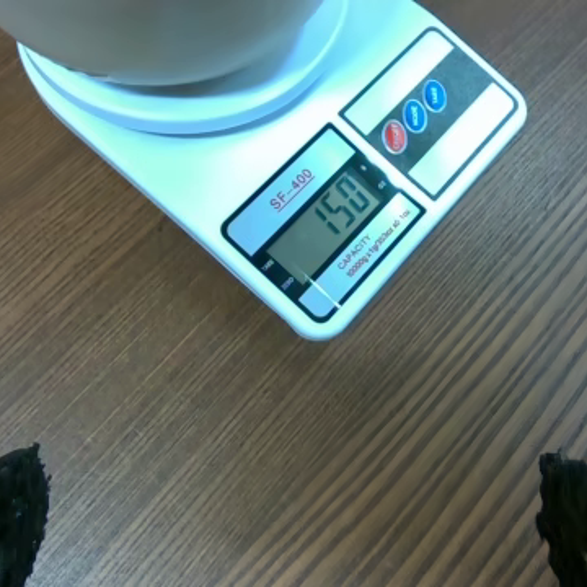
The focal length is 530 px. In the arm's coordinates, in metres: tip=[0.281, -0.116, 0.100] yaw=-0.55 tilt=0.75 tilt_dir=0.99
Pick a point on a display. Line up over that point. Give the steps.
Display: pixel (344, 204)
Where the gripper would land: (293, 467)
Offset right in the image ≈ 0.018 m
Offset up in the image ≈ 0.103 m
Image right, in the arm's axes = (cos(yaw), sin(yaw)) = (cos(-0.55), sin(-0.55)) = (0.853, -0.523)
Image up, in the arm's axes = (-sin(yaw), cos(yaw)) = (0.523, 0.853)
Move = offset right * image right + offset up * image up = 0.018 * (0.853, -0.523) + 0.103 * (0.523, 0.853) = (0.069, 0.078) m
New position = tip + move = (0.281, -0.116) + (0.069, 0.078) = (0.350, -0.038) m
Distance to move = sqrt(0.069^2 + 0.078^2) = 0.104 m
Already lined up (within 0.02 m)? 0.104 >= 0.02, so no
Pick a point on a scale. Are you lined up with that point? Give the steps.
Scale: pixel (308, 157)
Where the gripper would land: (293, 467)
Offset right in the image ≈ 0.004 m
Offset up in the image ≈ 0.122 m
Image right, in the arm's axes = (cos(yaw), sin(yaw)) = (cos(-0.55), sin(-0.55)) = (0.853, -0.523)
Image up, in the arm's axes = (-sin(yaw), cos(yaw)) = (0.523, 0.853)
Move = offset right * image right + offset up * image up = 0.004 * (0.853, -0.523) + 0.122 * (0.523, 0.853) = (0.067, 0.102) m
New position = tip + move = (0.281, -0.116) + (0.067, 0.102) = (0.348, -0.014) m
Distance to move = sqrt(0.067^2 + 0.102^2) = 0.122 m
Lined up (within 0.02 m)? 0.122 >= 0.02, so no
